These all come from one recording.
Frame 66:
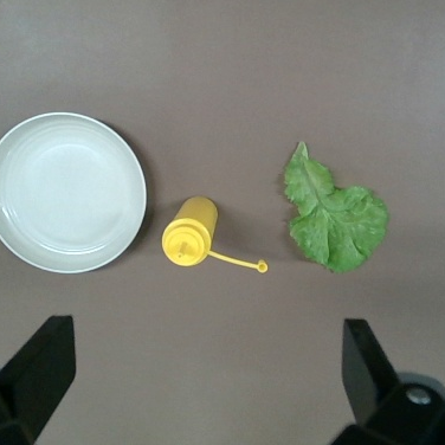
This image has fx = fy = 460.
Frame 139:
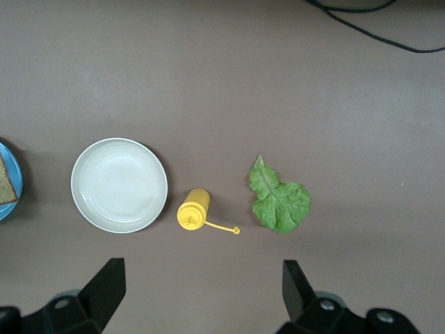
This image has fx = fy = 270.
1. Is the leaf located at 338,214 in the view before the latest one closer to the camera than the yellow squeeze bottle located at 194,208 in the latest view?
no
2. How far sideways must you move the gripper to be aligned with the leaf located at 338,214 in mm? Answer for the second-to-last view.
right by 131 mm
